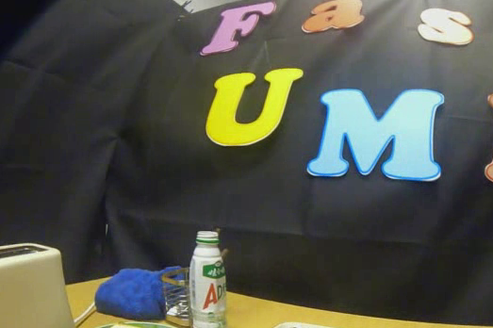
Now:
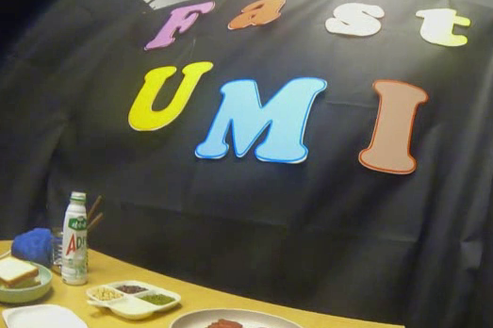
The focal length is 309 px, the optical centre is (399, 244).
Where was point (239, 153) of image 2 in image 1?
[364, 170]
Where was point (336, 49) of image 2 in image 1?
[438, 58]
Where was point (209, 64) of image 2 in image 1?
[298, 71]
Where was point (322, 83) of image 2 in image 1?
[439, 96]
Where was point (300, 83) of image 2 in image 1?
[414, 95]
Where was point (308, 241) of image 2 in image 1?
[446, 255]
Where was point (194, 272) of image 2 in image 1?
[326, 297]
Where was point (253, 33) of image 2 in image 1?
[336, 37]
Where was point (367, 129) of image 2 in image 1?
[488, 144]
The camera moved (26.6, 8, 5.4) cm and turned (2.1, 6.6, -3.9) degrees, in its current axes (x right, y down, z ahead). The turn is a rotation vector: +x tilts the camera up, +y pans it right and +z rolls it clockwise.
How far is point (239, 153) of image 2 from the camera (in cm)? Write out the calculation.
Match in image 1: (364, 170)
Lens distortion: too large to triangulate
Depth by eye ≈ 74.2 cm
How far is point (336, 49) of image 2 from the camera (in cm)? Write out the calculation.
Match in image 1: (438, 58)
Lens distortion: too large to triangulate
Depth by eye ≈ 78.3 cm
